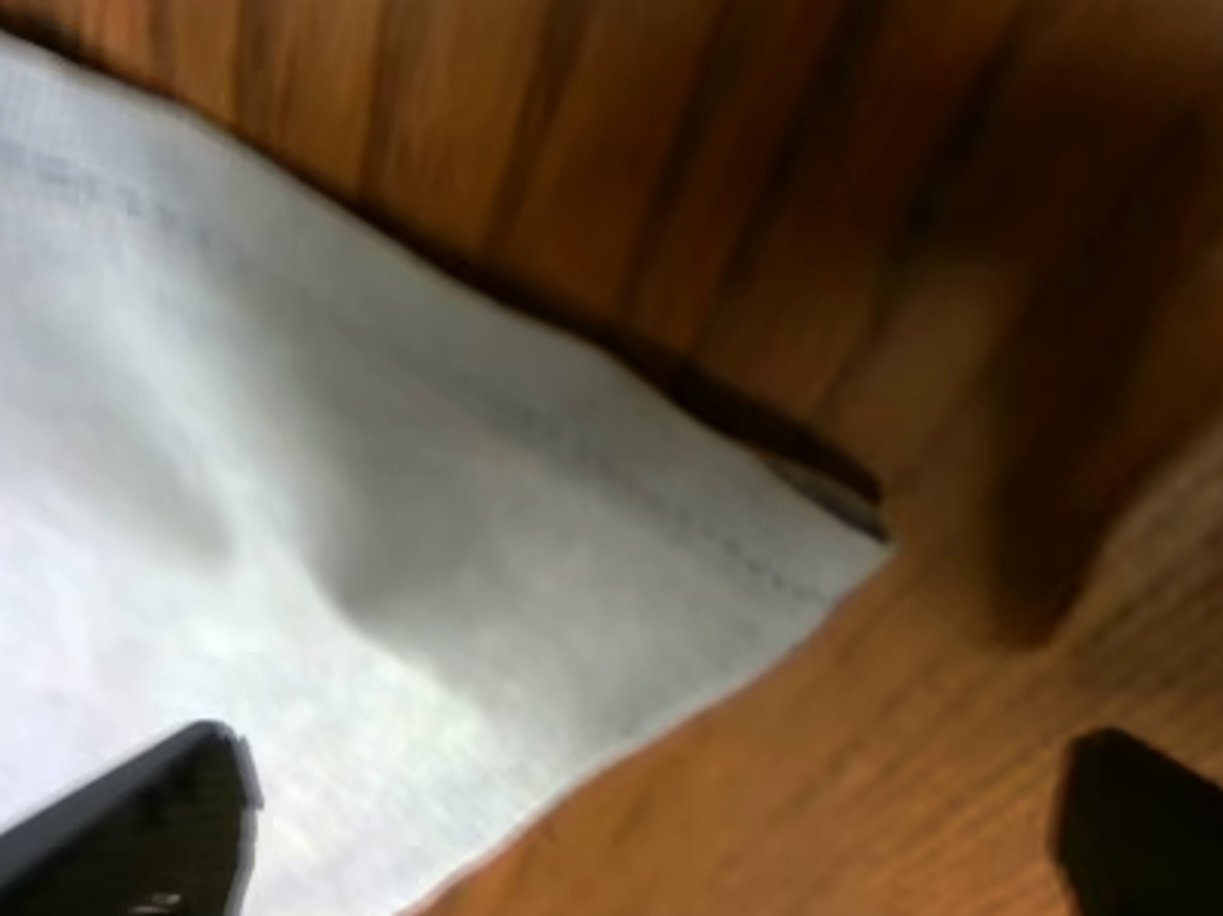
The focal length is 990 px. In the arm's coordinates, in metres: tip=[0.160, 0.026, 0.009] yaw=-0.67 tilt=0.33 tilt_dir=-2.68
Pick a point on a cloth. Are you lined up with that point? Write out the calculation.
Cloth: at (147, 468)
Spot straight below the gripper: (678, 614)
Error right in the picture ≈ -0.060 m
Error up in the picture ≈ 0.013 m
Picture right, in the arm's axes = (cos(yaw), sin(yaw)) = (cos(-0.67), sin(-0.67)) = (0.784, -0.621)
Picture up, in the arm's axes = (-sin(yaw), cos(yaw)) = (0.621, 0.784)
Move = error right × picture right + error up × picture up = -0.060 × (0.784, -0.621) + 0.013 × (0.621, 0.784) = (-0.039, 0.047) m
Target = tip + move = (0.160, 0.026) + (-0.039, 0.047) = (0.121, 0.073) m
Length of the move = √((-0.039)² + 0.047²) = 0.061 m
Lined up (within 0.02 m)? 0.061 ≥ 0.02, so no
